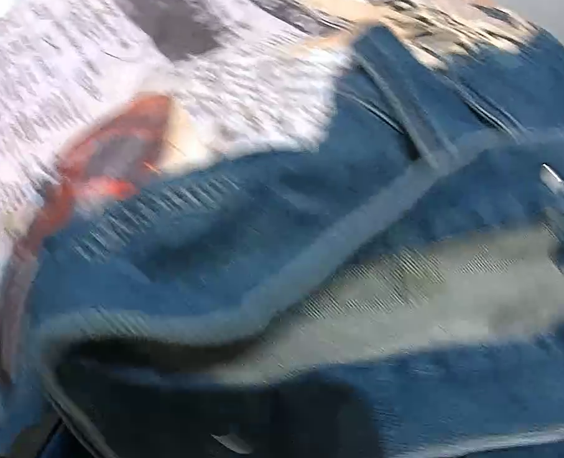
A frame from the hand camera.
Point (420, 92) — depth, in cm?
About 16.1 centimetres.
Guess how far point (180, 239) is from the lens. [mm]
About 137 millimetres.
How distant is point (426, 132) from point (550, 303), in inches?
About 3.4 inches.
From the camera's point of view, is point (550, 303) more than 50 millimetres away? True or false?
True.
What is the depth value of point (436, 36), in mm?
About 251 millimetres.
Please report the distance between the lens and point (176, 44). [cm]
About 25.3 centimetres.
